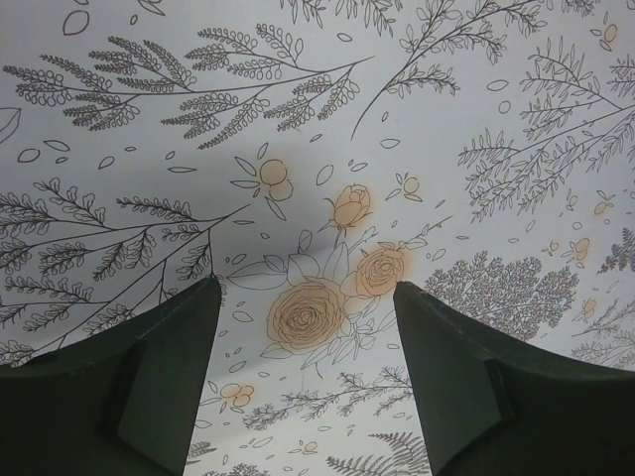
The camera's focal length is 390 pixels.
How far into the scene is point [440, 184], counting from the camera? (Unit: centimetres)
Around 17.9 cm.
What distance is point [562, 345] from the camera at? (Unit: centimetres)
It's 27.7 cm away.
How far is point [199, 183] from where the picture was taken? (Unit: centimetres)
14.1 cm.
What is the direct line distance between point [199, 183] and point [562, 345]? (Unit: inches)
Roughly 10.9 in.
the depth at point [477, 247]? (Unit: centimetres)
It's about 20.4 cm away.
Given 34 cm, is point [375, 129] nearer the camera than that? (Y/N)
Y
